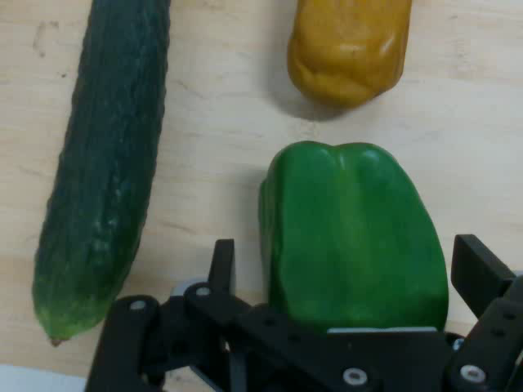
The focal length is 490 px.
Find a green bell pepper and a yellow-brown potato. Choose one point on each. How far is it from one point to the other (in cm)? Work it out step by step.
Green bell pepper: at (351, 236), depth ≈ 18.0 cm
Yellow-brown potato: at (350, 49), depth ≈ 21.1 cm
Difference in the image plane ≈ 7.7 cm
Depth difference = 21.1 − 18.0 = 3.1 cm
Straight-line distance = √(difference in the image plane² + depth difference²) = √(7.7² + 3.1²) = 8.3 cm
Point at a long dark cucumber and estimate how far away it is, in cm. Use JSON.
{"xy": [107, 179], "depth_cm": 19.8}
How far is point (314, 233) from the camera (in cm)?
18.2
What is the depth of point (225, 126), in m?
0.248
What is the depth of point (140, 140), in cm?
20.9
